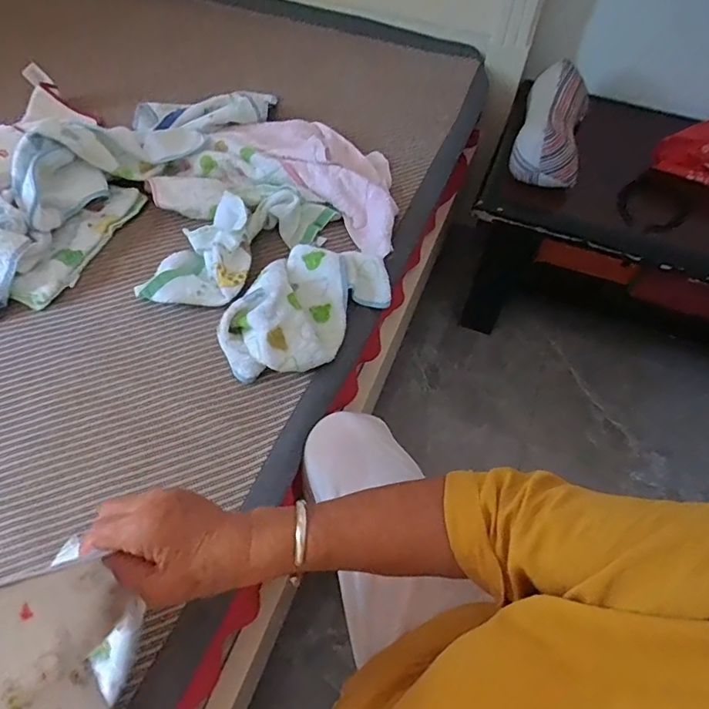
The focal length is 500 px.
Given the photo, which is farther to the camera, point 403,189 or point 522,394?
point 522,394

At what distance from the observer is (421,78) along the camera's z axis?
102.8 centimetres

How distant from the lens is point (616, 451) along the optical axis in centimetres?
109.2

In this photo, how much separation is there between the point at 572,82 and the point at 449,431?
2.489 feet

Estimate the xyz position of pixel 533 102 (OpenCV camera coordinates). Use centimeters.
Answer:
(36.2, -50.9, 101.1)

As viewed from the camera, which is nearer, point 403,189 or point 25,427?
point 25,427

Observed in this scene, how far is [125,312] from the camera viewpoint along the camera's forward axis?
0.686 m

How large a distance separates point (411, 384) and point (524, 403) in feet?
0.829

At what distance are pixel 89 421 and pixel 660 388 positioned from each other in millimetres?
1293

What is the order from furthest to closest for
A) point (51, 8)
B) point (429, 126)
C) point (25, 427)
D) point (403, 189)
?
point (51, 8), point (429, 126), point (403, 189), point (25, 427)

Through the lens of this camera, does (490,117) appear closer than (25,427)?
No

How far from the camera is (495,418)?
1.133 metres

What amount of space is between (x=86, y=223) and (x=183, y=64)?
817mm

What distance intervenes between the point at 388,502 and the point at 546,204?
747 mm

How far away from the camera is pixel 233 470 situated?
22.40 inches

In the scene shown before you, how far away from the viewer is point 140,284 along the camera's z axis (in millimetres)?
701

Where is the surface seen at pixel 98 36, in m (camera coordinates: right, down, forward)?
(-0.676, -0.839, 1.319)

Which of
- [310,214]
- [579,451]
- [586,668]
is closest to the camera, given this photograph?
[586,668]

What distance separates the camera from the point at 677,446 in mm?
1381

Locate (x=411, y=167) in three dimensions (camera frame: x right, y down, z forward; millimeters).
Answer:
(100, -328, 878)

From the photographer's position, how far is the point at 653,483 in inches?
41.02

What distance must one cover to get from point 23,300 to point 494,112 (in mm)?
1012

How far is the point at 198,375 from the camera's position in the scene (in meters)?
0.639
